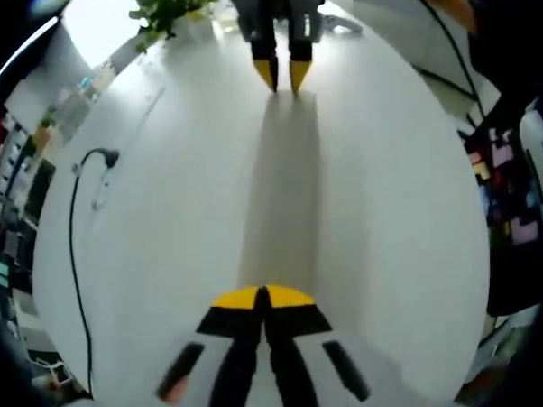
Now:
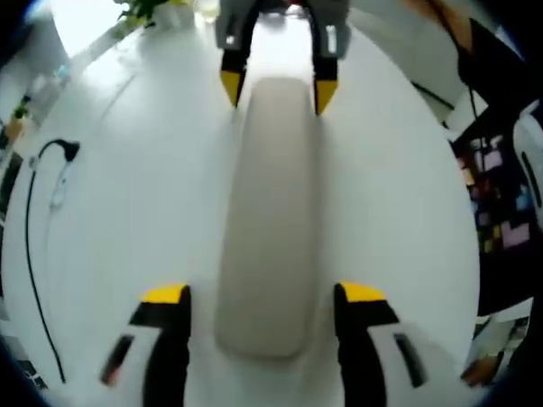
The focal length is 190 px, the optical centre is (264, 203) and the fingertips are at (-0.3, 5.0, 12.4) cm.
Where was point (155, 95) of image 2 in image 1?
[185, 105]
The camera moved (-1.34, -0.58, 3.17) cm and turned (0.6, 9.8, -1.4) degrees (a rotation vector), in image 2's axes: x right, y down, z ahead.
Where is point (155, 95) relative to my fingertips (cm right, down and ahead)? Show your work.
Match in image 1: (185, 105)
Lens distortion: too large to triangulate
Depth by eye ≈ 20.4 cm
Right of the camera ≈ -15.5 cm
Down from the camera ≈ -15.4 cm
From the fingertips = (right, down, depth) - fingertips = (-15.5, -15.4, 20.4) - (-0.3, 5.0, 12.4) = (-15.2, -20.4, 8.0) cm
Would the fingertips close on that exact spot? no
